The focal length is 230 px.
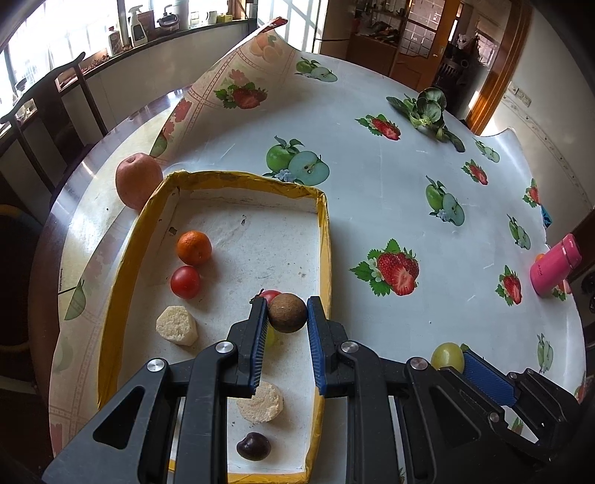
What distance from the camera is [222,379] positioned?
0.07m

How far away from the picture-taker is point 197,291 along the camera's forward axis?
207mm

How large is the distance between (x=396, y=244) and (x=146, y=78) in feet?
4.40

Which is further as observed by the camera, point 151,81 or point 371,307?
point 151,81

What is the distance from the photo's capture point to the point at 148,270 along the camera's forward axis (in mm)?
215

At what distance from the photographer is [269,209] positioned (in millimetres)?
274

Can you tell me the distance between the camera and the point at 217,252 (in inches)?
9.50

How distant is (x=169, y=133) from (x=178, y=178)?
0.13 m

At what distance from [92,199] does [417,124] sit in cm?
65.3

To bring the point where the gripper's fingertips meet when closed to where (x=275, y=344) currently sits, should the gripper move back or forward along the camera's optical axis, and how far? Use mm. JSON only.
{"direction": "forward", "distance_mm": 68}

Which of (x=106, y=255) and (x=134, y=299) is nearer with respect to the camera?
(x=134, y=299)

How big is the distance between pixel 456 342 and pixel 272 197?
29.1 cm

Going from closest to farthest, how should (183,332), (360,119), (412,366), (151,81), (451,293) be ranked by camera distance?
(412,366), (183,332), (451,293), (360,119), (151,81)

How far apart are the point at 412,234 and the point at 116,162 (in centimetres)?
55.5

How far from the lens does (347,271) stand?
0.25 meters

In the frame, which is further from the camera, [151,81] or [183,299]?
[151,81]

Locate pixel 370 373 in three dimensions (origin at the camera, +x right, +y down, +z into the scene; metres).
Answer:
(0.028, 0.042, 0.063)

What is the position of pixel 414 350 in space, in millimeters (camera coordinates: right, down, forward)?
(141, 115, 202)

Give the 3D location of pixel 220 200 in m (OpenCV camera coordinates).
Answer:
(-0.080, -0.054, 0.270)

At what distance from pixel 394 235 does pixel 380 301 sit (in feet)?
0.31

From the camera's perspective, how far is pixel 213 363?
0.07 meters

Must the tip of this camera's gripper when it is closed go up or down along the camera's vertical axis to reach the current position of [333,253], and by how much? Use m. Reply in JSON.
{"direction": "up", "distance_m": 0.025}

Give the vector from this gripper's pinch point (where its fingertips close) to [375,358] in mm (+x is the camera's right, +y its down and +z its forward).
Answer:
(32, 6, -61)

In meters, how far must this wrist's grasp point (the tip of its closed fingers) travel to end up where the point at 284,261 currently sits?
0.11

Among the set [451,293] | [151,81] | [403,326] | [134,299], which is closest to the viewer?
[134,299]

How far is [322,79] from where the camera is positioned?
1.240ft

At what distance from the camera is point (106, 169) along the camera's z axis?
34.9 cm
